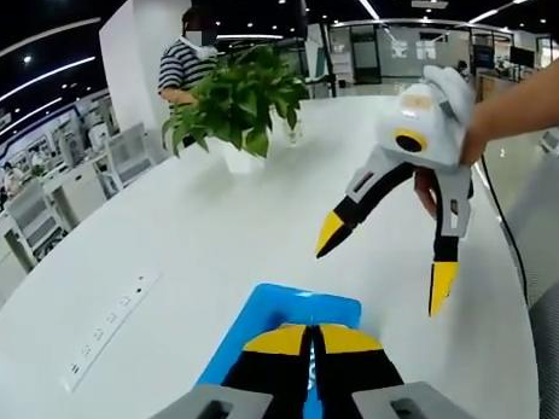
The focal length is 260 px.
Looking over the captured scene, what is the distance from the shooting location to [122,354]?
10.93 inches

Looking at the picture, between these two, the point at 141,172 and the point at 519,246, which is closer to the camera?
the point at 519,246

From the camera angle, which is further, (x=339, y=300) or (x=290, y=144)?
(x=290, y=144)

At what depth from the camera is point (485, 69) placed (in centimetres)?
364.4

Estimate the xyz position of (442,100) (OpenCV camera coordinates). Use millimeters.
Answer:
(121, -84, 152)

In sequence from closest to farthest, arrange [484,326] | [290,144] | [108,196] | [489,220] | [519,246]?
[484,326] < [519,246] < [489,220] < [290,144] < [108,196]

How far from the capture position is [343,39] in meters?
5.073

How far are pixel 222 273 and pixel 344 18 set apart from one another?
6374mm

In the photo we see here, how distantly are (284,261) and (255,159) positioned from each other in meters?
0.395

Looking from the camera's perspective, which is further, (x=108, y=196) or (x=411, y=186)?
(x=108, y=196)

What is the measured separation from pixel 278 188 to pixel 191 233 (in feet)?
0.738

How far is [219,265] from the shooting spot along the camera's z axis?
414 mm

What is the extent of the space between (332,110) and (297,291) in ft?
3.909

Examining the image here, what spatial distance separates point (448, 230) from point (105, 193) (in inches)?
105.17

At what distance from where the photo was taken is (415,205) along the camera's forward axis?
1.418ft

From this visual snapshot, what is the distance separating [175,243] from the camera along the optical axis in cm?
49.4

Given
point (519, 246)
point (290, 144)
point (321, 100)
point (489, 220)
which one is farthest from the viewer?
point (321, 100)

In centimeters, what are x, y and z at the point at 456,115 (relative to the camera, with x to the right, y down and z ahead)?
(13.3, -7.3, 15.0)

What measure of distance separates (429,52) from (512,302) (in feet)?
20.936

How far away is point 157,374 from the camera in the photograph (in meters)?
0.249

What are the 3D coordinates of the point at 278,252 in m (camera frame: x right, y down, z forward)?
(-0.003, 0.070, 0.411)

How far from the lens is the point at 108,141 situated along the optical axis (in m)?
1.900

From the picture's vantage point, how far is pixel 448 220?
0.183m
